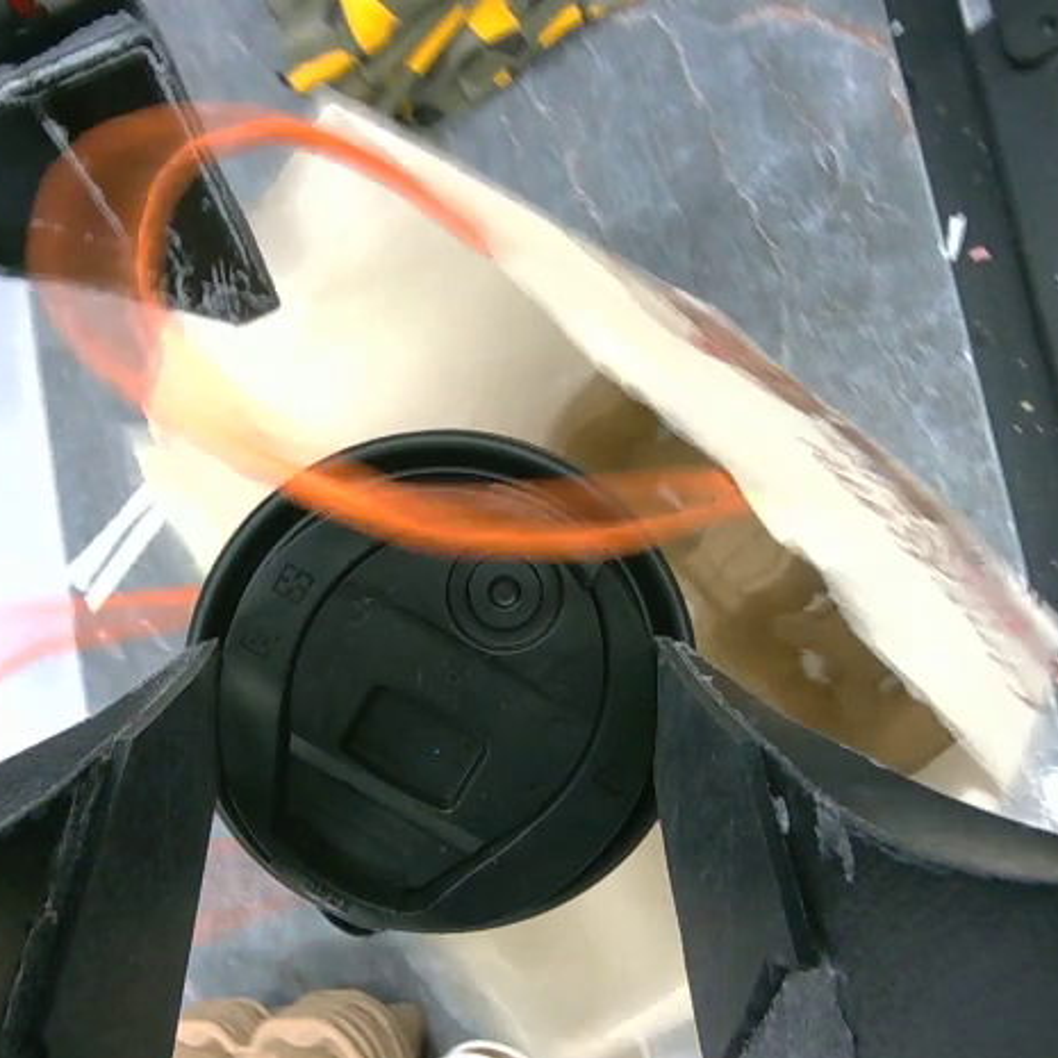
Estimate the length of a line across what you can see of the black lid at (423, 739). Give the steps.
Physical size ≈ 6.0 cm
Endpoints: (395, 927), (451, 559)
Apparent size = √((451 − 395)² + (927 − 559)²) = 372 px
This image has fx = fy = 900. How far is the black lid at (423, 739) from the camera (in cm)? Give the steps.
Distance from the camera = focal length × physical size / apparent size = 900 × 6.0 / 372 = 14.5 cm
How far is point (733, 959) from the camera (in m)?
0.10
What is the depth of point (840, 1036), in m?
0.07
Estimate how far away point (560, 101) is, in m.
0.48
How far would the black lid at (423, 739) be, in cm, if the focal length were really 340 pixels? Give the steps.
Distance from the camera = focal length × physical size / apparent size = 340 × 6.0 / 372 = 5.5 cm
